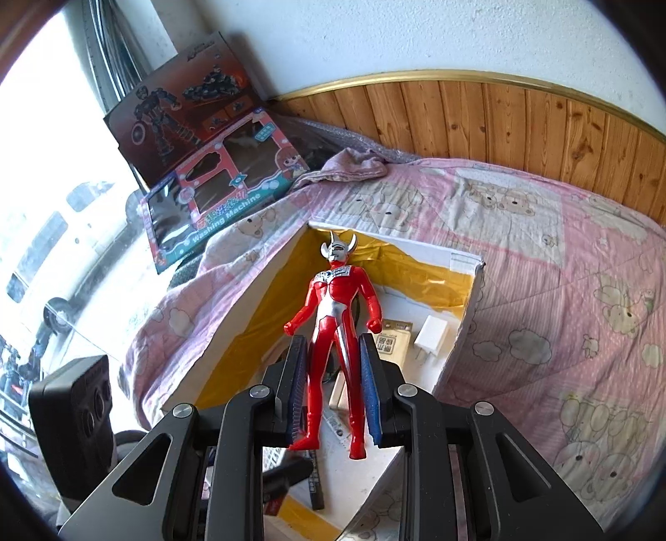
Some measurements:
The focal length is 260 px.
**Question:** What's the z-distance of the surface at (119,213) from the camera? Use a full sentence.
**Answer:** Seen from the camera, the surface at (119,213) lies at a depth of 2920 millimetres.

**Question:** Please verify whether the lens is less than 440 millimetres from the surface at (466,280).
**Answer:** Yes.

**Question:** Relative to the camera, is the surface at (172,133) nearer than the surface at (364,267)?
**Answer:** No.

**Question:** Which is closer to the camera if you compare the surface at (415,322) and the surface at (470,379)? Use a full sentence.
**Answer:** Between the surface at (415,322) and the surface at (470,379), the one closer to the camera is the surface at (470,379).

**Question:** Quick one: depth of the surface at (274,138)? Use a full sentence.
**Answer:** The surface at (274,138) sits 606 millimetres from the camera.

**Question:** How far off is the surface at (415,322) from the surface at (470,379)? Use a full sentence.
**Answer:** In the real scene, the surface at (470,379) and the surface at (415,322) are separated by 107 millimetres, point to point.

